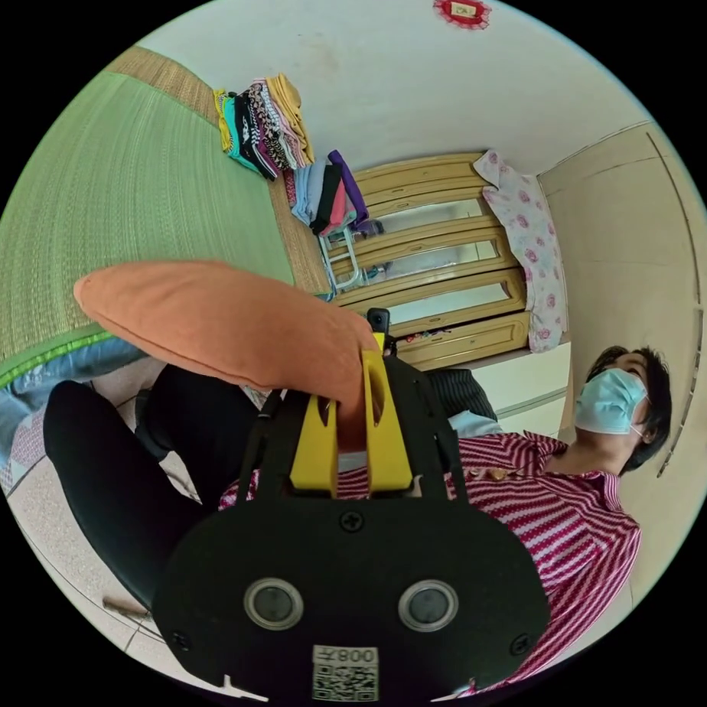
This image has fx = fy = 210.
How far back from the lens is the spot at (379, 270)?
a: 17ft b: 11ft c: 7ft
c
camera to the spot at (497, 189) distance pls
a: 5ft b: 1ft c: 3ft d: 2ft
a
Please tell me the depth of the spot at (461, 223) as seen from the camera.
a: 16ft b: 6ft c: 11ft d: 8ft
b
